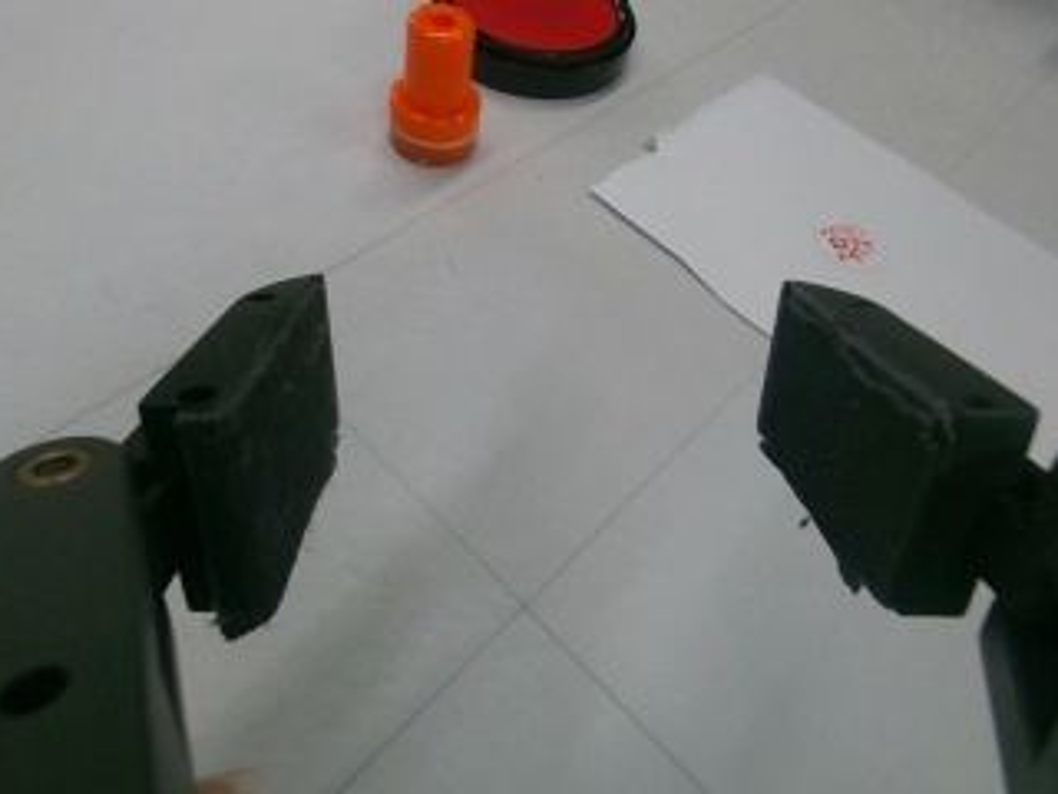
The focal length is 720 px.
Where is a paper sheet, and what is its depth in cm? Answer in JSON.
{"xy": [768, 193], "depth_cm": 21.7}
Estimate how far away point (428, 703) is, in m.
0.12
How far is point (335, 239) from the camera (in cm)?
18.0
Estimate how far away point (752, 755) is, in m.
0.13
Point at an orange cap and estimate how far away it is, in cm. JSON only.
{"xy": [438, 104], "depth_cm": 19.2}
